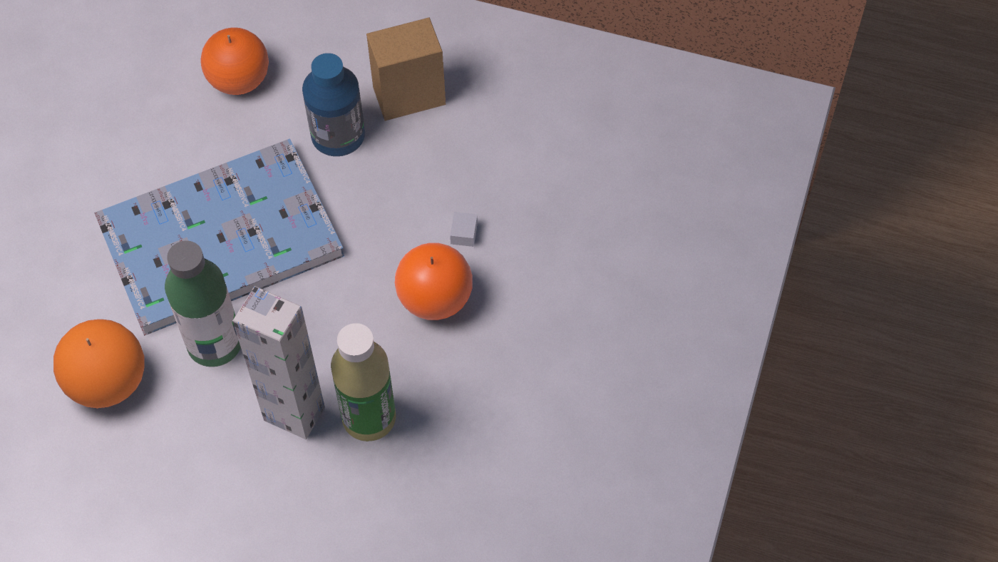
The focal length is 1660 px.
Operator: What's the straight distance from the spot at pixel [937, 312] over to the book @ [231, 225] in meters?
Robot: 1.08m
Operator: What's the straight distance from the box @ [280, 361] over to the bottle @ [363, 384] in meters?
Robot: 0.08m
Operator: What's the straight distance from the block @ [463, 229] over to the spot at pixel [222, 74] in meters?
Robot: 0.29m
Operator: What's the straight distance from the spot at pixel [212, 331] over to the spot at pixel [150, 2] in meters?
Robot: 0.44m
